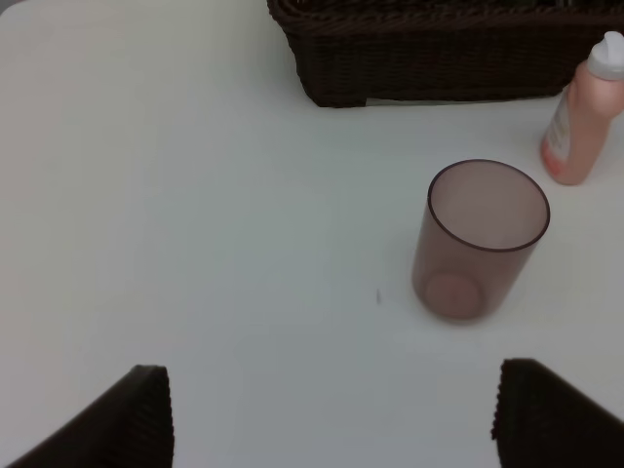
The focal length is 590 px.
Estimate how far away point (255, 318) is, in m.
0.405
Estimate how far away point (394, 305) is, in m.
0.413
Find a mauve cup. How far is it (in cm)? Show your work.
Position in the image: (486, 219)
Edges: (466, 318), (497, 162)
Size in pixels = √((497 - 466)² + (318 - 162)²) = 159 px
True size ≈ 10.3 cm
Distance from the camera = focal length × true size / size in pixels = 590 × 10.3 / 159 = 38.2 cm
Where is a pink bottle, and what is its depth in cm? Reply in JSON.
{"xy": [592, 99], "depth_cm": 42.0}
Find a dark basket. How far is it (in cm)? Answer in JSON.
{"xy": [361, 51], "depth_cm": 46.9}
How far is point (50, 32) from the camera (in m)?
0.586
